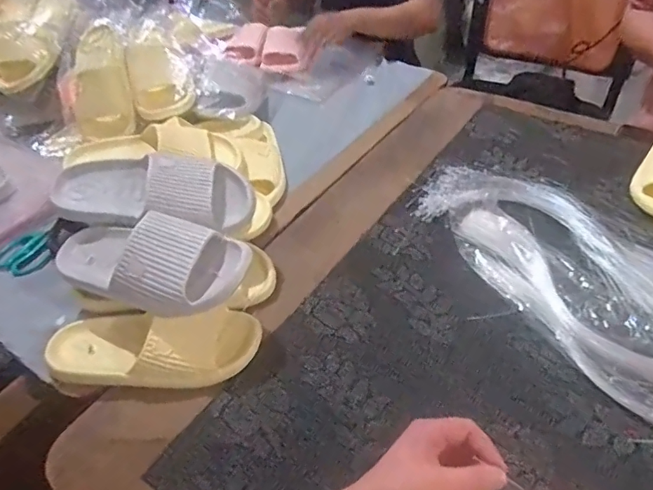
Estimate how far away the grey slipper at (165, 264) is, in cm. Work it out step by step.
Opposite edges: (70, 236), (232, 293)
Physical size parallel to the image plane ≈ 20.0 cm
Size in pixels = √((232 - 70)² + (293 - 236)²) = 172 px
Focal length ≈ 500 px
Distance from the camera = focal length · physical size / size in pixels = 500 · 20.0 / 172 = 58.1 cm
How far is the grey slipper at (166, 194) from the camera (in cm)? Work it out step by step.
Opposite edges: (55, 182), (254, 200)
Physical size parallel to the image plane ≈ 26.4 cm
Size in pixels = √((254 - 55)² + (200 - 182)²) = 200 px
Distance from the camera = focal length · physical size / size in pixels = 500 · 26.4 / 200 = 66.0 cm
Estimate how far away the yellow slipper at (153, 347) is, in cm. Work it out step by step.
Opposite edges: (45, 361), (260, 343)
Physical size parallel to the image plane ≈ 25.9 cm
Size in pixels = √((260 - 45)² + (361 - 343)²) = 216 px
Distance from the camera = focal length · physical size / size in pixels = 500 · 25.9 / 216 = 60.0 cm
